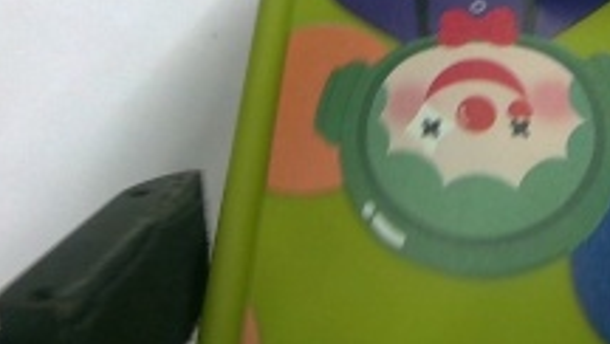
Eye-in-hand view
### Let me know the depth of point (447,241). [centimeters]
7.3 cm.

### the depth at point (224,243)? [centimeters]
8.0 cm.

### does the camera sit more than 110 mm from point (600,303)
No.

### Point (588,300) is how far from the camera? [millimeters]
66 mm.

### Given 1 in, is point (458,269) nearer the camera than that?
No.

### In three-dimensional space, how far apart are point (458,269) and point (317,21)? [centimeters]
4.3 cm.

